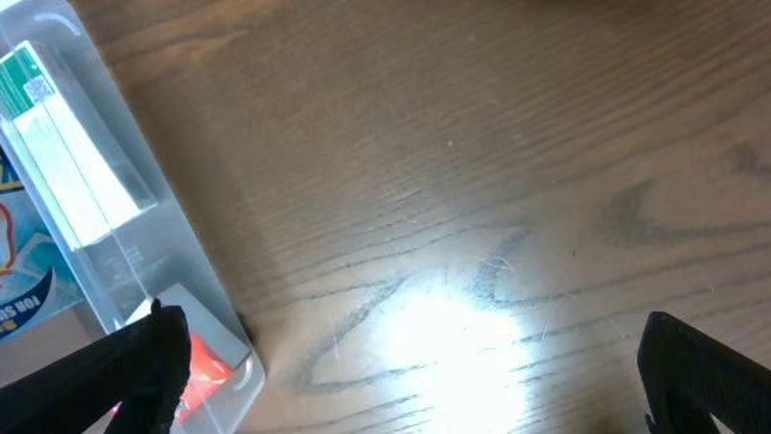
With respect to the gripper, is the container at (x=40, y=82) located on the left or on the right?
left
Where does the container at (x=40, y=82) lie vertically with respect to the gripper's line of approach, according to the wrist camera?
up: 0.012 m
